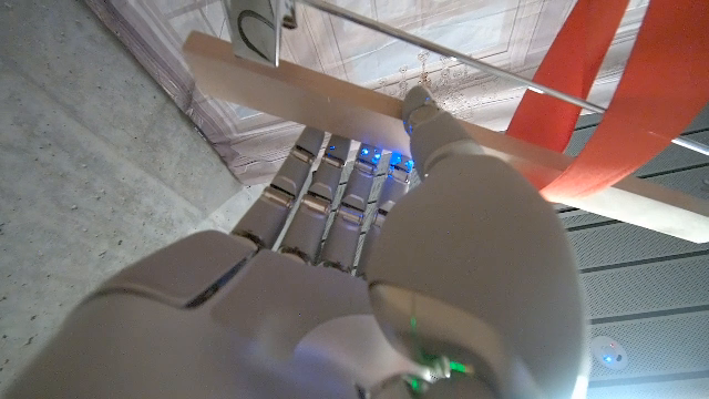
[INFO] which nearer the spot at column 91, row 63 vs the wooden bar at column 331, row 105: The wooden bar at column 331, row 105.
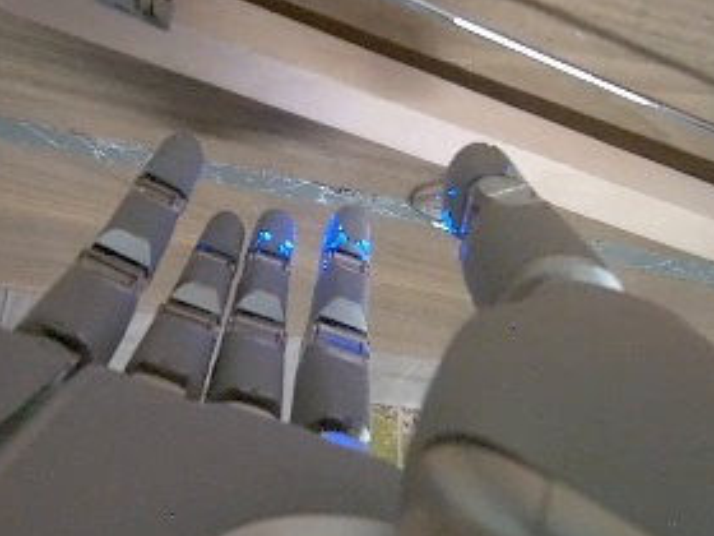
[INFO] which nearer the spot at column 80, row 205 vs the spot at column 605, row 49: The spot at column 605, row 49.
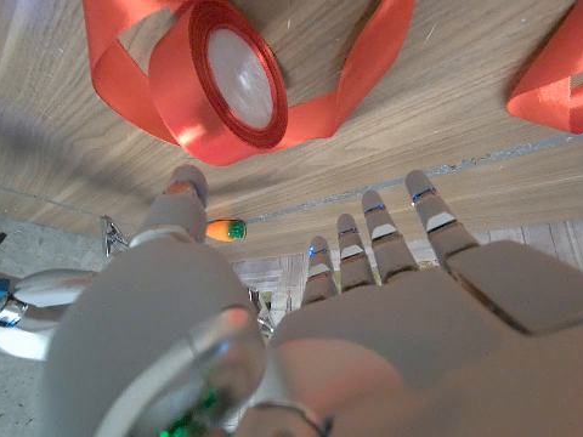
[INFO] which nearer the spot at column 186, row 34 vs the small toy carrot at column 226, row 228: The spot at column 186, row 34.
